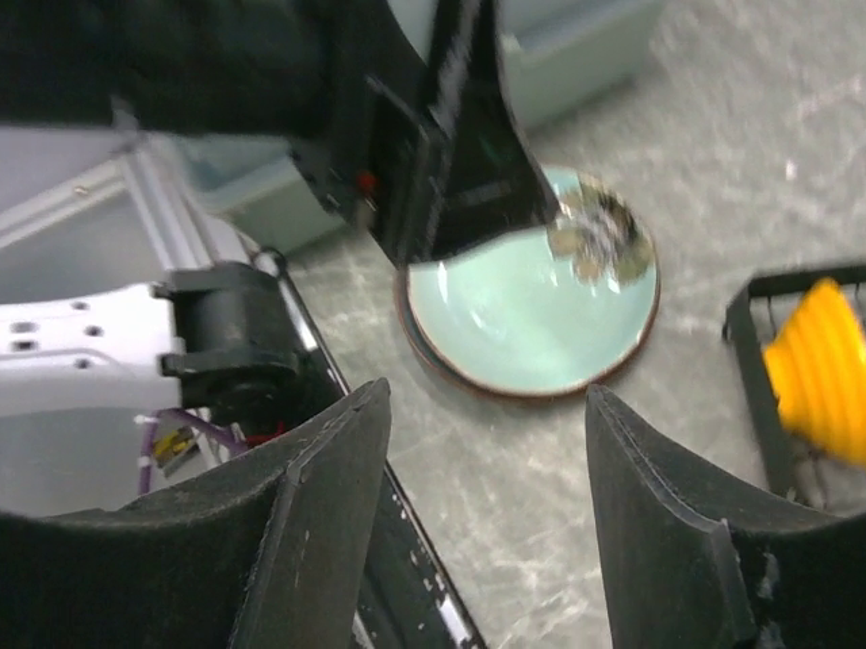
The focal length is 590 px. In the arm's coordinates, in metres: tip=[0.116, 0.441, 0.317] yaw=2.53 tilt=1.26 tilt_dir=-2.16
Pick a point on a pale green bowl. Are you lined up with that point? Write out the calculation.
Pale green bowl: pixel (531, 330)
Where the gripper would land if lowered straight down: (531, 506)
Gap right in the picture: about 0.002 m
Gap up in the picture: about 0.131 m
Picture right, in the arm's axes = (cos(yaw), sin(yaw)) = (cos(2.53), sin(2.53)) = (-0.819, 0.574)
Picture up, in the arm's axes = (-sin(yaw), cos(yaw)) = (-0.574, -0.819)
Move = gap right * picture right + gap up * picture up = 0.002 * (-0.819, 0.574) + 0.131 * (-0.574, -0.819) = (-0.077, -0.106) m
Goal = tip + move = (0.116, 0.441) + (-0.077, -0.106) = (0.039, 0.335) m
Length of the move = sqrt((-0.077)^2 + (-0.106)^2) = 0.131 m
Lined up (within 0.02 m)? 0.131 >= 0.02, so no
